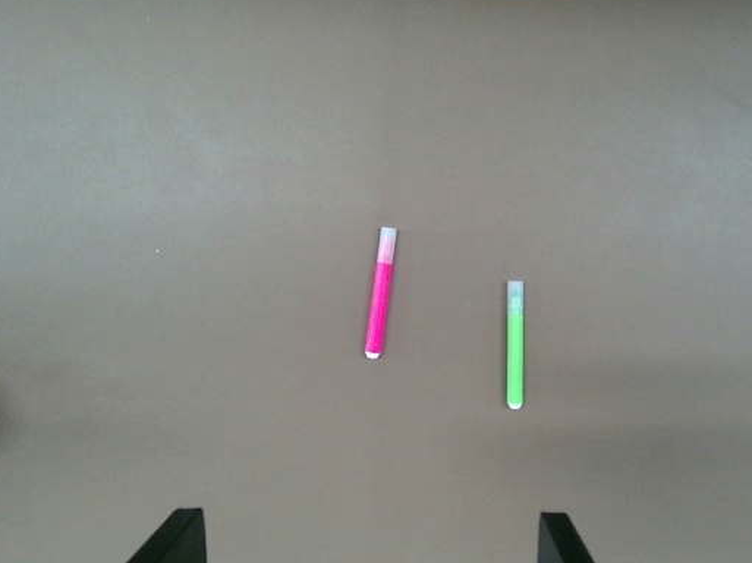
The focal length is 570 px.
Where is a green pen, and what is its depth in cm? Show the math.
Location: (515, 288)
Opposite edges: (514, 280), (514, 408)
Size in the image = 408 − 280 = 128 px
True size ≈ 13.2 cm
Distance = focal length × true size ÷ size in the image = 570 × 13.2 ÷ 128 = 58.8 cm
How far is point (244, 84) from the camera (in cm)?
55.2
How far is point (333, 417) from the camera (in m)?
0.596
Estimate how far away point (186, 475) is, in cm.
60.5
